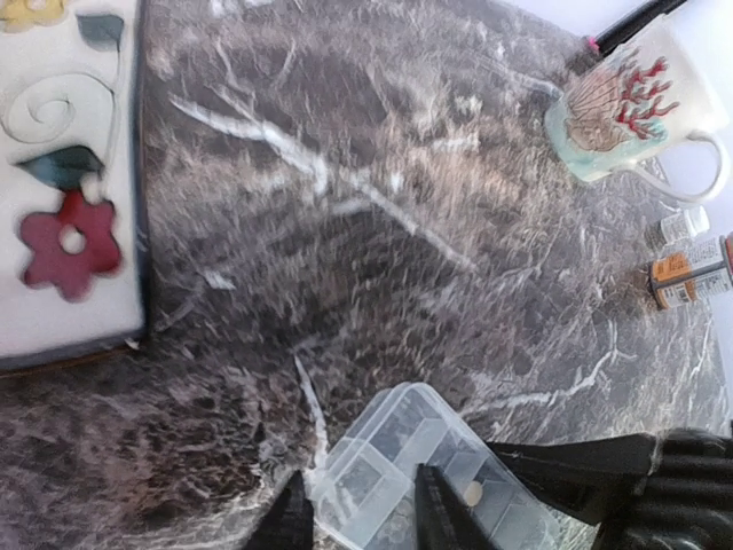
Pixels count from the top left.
the flowered plate @ (72, 212) forward offset from the gripper tips along the tool axis (centimeters) = 4.3
left or right from the fingertips to the decorated mug @ (645, 102) = right
offset from gripper axis to the flowered plate @ (72, 212) (centimeters; count right and down as positive) = -9.8, -6.3
gripper-frame up/down to the decorated mug @ (645, 102) (centimeters; count down as positive) = -11.4
